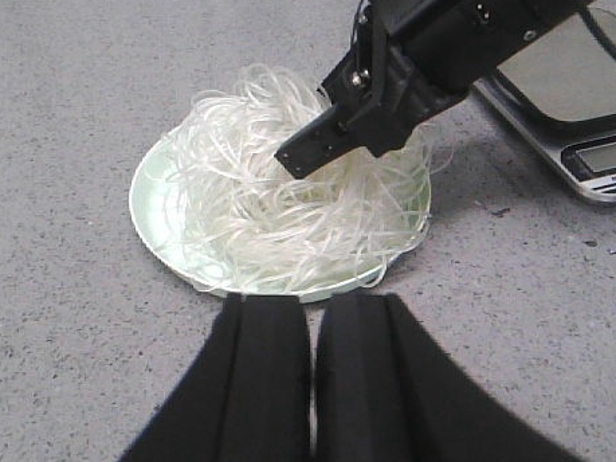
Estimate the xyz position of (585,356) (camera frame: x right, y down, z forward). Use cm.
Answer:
(13.9, 6.3, 33.6)

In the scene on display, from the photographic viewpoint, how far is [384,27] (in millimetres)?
288

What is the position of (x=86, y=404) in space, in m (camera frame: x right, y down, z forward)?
(-0.104, 0.081, 0.319)

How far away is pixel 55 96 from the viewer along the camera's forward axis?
0.51 m

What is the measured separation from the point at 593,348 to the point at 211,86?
0.34 metres

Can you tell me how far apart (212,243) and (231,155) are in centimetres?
5.2

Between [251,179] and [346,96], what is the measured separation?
7.6 centimetres

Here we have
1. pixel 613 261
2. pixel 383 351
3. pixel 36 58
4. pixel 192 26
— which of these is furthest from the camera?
pixel 192 26

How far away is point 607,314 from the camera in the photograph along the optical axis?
0.35m

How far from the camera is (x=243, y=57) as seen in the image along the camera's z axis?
55.5cm

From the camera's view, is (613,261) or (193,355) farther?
(613,261)

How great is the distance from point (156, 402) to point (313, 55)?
0.34 m

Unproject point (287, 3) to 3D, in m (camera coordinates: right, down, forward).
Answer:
(-0.020, -0.222, 0.630)

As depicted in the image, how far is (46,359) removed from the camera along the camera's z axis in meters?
0.34

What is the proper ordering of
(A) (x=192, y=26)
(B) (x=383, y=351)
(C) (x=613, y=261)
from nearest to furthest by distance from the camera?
1. (B) (x=383, y=351)
2. (C) (x=613, y=261)
3. (A) (x=192, y=26)

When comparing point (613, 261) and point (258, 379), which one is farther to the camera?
point (613, 261)

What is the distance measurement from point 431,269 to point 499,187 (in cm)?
9.0

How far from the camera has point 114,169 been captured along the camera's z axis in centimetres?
44.6

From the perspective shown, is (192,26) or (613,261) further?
(192,26)

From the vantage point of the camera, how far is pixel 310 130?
1.067 feet

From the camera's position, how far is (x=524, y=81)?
453mm

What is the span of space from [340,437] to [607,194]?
0.36m

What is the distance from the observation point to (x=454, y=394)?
86mm
